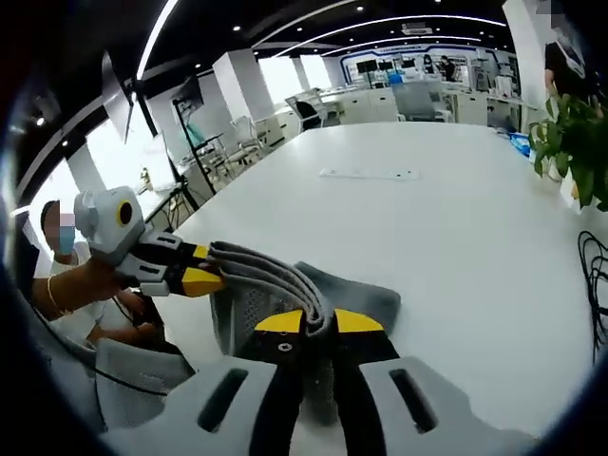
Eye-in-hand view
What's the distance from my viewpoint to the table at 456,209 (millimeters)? Close to 331 millimeters.
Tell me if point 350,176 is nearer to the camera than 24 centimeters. No
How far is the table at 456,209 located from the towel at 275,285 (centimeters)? approx 37.3 centimeters
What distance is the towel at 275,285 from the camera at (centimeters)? 15.5 centimeters.
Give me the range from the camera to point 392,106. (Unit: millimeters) Estimated at 2201 millimeters.
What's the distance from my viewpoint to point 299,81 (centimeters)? Looks like 511.4 centimeters.
